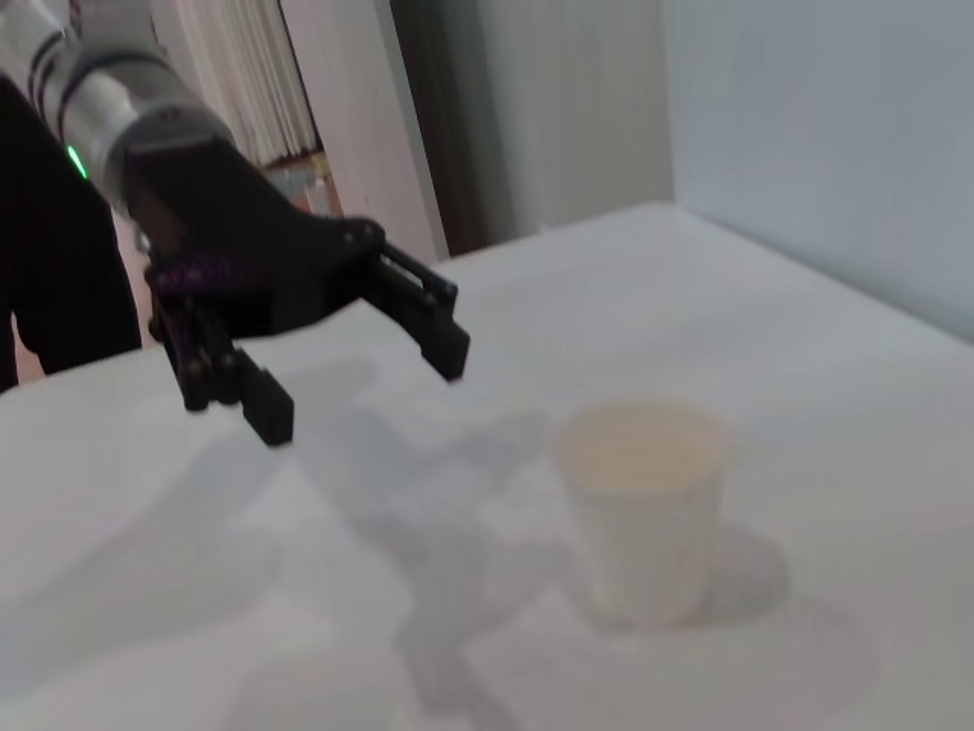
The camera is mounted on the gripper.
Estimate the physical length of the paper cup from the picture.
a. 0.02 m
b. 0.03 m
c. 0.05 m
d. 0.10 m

d

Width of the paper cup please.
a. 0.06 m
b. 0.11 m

a

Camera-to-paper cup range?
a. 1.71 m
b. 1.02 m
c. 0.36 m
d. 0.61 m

c

